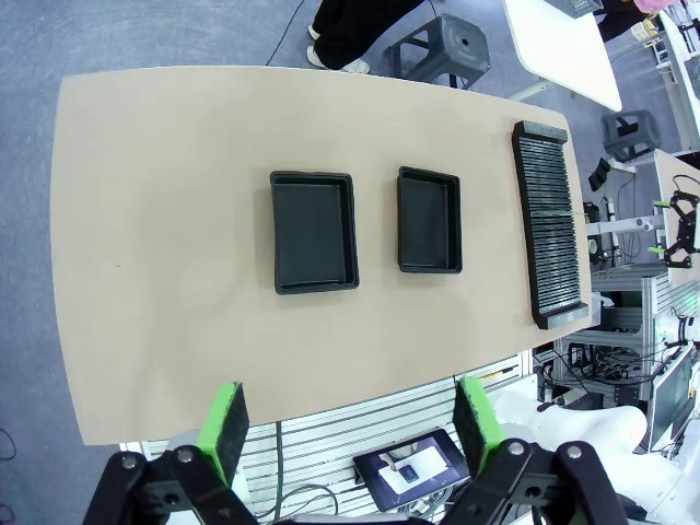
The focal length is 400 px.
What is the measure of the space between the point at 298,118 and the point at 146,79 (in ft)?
0.888

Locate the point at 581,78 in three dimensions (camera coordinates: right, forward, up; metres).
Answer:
(0.751, 1.023, 0.617)

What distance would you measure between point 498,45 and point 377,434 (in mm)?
2350

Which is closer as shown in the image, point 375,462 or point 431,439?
point 375,462

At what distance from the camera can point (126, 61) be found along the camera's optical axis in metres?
1.235

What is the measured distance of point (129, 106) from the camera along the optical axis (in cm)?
52.1

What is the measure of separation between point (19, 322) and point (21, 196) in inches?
18.28

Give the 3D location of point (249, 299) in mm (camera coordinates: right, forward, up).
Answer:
(-156, 597, -49)

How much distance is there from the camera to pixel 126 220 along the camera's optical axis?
52.1cm

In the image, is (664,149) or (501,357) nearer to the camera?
(501,357)

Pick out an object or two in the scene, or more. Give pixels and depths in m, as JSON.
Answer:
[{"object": "rack", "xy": [551, 224], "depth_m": 0.858}]

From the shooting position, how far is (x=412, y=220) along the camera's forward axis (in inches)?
28.33

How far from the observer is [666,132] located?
127.00 inches

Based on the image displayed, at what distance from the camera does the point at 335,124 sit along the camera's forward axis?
66.3cm

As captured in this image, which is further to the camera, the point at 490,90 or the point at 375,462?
the point at 490,90

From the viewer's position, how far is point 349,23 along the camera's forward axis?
1216mm

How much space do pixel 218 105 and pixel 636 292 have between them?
7.345ft

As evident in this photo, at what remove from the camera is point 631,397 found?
4.882 ft
